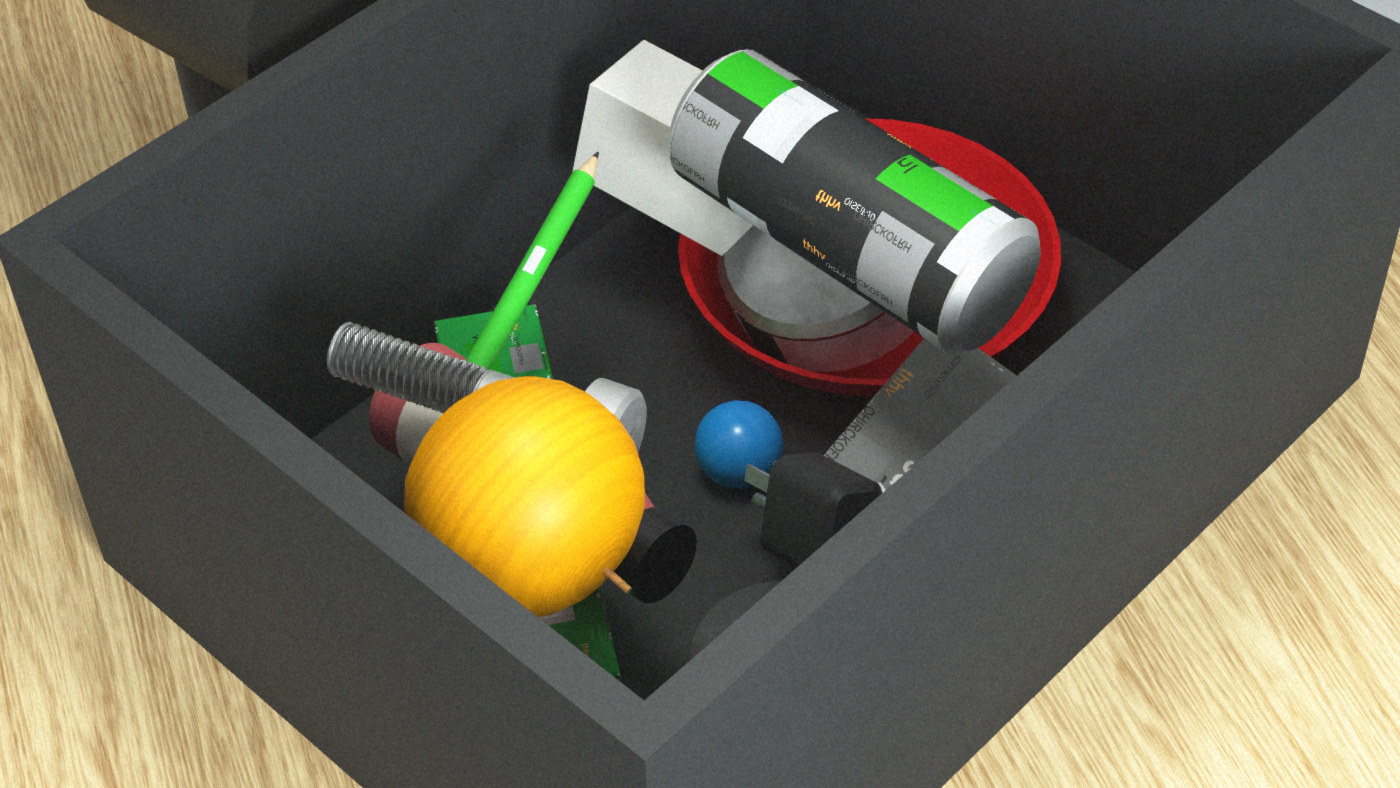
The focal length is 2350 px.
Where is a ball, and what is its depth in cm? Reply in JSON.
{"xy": [737, 442], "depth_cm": 88.6}
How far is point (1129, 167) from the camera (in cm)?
95.0
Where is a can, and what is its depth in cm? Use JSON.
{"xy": [854, 201], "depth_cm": 79.8}
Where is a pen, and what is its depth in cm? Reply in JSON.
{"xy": [533, 265], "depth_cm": 83.9}
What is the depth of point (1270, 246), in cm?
78.8
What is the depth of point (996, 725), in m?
0.830
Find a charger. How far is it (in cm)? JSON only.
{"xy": [807, 503], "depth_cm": 82.7}
